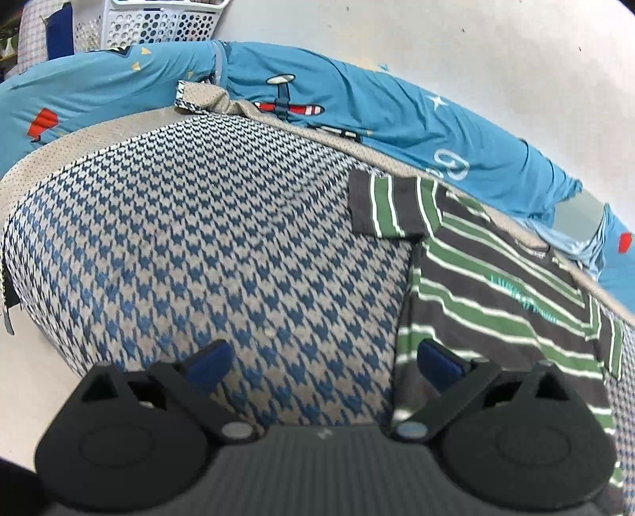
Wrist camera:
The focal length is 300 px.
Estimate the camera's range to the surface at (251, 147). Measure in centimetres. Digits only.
46.0
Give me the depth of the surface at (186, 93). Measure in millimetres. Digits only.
494
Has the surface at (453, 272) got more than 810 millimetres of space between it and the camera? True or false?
False.
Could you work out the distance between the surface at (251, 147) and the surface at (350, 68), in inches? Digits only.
11.2
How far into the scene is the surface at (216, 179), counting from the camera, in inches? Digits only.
14.7
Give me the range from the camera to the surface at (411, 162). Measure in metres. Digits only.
0.527
